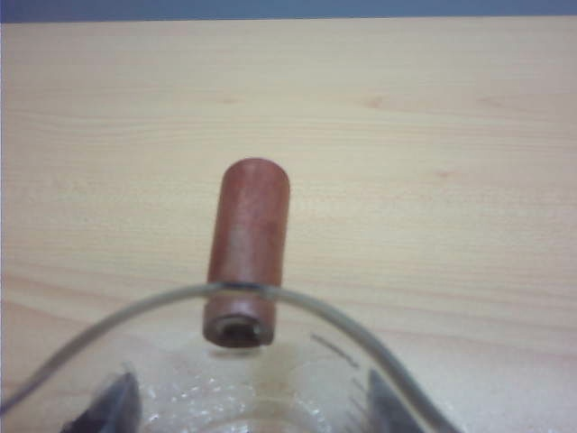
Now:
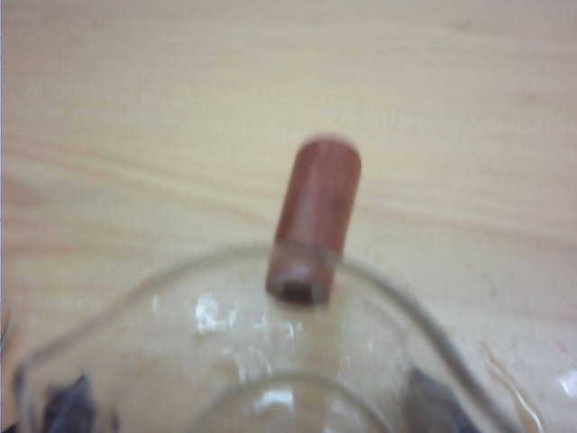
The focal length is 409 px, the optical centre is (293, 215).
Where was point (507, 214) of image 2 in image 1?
[437, 316]
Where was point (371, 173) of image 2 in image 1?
[290, 276]
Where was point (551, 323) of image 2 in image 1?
out of view
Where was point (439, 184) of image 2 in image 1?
[364, 284]
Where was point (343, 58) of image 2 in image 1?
[258, 142]
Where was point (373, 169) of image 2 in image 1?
[292, 270]
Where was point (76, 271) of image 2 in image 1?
out of view
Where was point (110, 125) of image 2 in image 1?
out of view
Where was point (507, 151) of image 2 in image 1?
[429, 239]
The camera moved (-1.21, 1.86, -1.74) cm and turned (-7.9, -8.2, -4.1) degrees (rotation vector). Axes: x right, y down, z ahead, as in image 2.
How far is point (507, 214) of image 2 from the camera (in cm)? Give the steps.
In image 1: (437, 316)
Lens distortion: small
Corrected for the turn = (437, 316) rotated by (7.9, 8.2, 4.1) degrees = (496, 274)
Shift in y = 274 − 214 = 60 px
Pixels from centre = 274 − 215 = 59 px
Depth = (focal length × move down − pixels from centre × move ahead) ÷ shift = (409 × 1.86 − 59 × (-1.74)) ÷ 60 = (760.74 − (-102.66)) ÷ 60 = 863.4 ÷ 60 = 14.4 cm
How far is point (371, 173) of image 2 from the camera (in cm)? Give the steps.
In image 1: (290, 276)
Lens distortion: small
Corrected for the turn = (290, 276) rotated by (7.9, 8.2, 4.1) degrees = (346, 221)
Shift in y = 221 − 173 = 48 px
Pixels from centre = 221 − 215 = 6 px
Depth = (focal length × move down − pixels from centre × move ahead) ÷ shift = (409 × 1.86 − 6 × (-1.74)) ÷ 48 = (760.74 − (-10.44)) ÷ 48 = 771.18 ÷ 48 = 16.1 cm
